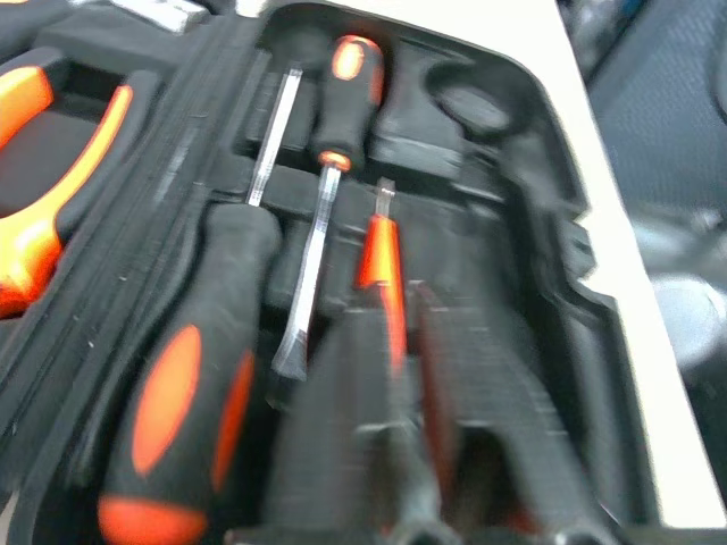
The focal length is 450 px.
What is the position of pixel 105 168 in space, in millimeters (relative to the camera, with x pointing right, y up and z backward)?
(-75, 31, -128)

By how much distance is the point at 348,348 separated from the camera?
0.070 m

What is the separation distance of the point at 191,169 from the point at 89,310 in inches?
2.14

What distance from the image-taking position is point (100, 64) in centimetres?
16.1

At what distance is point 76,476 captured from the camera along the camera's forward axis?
88mm

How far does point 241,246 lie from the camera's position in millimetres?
126

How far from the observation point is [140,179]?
12.8cm

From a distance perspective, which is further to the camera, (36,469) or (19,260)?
(19,260)

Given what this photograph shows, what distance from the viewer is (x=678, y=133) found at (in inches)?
39.66

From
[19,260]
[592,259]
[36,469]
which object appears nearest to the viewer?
[36,469]

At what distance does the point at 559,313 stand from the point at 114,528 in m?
0.133

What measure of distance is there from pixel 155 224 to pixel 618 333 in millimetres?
141

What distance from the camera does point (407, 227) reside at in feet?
0.489

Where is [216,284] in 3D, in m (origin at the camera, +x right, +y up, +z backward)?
(-0.038, -0.003, -0.117)

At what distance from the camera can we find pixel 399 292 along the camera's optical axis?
4.89 inches

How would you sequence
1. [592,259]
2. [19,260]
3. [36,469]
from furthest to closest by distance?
[592,259] → [19,260] → [36,469]

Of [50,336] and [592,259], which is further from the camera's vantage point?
[592,259]

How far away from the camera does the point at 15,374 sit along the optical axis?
0.091m

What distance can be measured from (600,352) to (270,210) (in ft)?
0.366

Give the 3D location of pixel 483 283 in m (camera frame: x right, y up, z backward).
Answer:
(0.044, -0.003, -0.163)

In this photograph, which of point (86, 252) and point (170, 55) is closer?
point (86, 252)

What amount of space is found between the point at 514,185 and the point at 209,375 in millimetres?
136
